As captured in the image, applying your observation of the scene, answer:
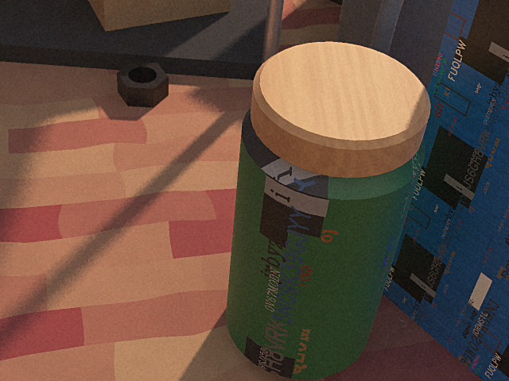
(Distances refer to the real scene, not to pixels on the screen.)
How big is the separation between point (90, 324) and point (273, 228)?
112 mm

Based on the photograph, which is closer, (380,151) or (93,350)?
(380,151)

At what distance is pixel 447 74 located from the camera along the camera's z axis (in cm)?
25.8

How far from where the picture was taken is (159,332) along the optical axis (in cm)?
31.5

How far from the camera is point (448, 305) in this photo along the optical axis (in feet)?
1.006

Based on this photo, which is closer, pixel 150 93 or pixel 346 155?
pixel 346 155

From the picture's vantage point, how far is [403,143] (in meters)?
0.223

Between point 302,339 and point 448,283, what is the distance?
67 mm

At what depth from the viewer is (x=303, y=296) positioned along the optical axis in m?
0.261

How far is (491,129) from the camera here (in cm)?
25.3

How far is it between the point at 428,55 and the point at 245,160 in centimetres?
21.0

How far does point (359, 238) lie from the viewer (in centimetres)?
24.2

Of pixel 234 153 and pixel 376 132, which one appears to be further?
pixel 234 153

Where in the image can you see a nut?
[142, 84]

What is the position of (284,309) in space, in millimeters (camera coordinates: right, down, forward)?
(11, 43, 269)

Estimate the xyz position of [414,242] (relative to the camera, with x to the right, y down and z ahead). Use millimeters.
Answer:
(66, 22, 307)

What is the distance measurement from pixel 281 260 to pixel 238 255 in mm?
26

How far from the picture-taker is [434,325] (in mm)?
319
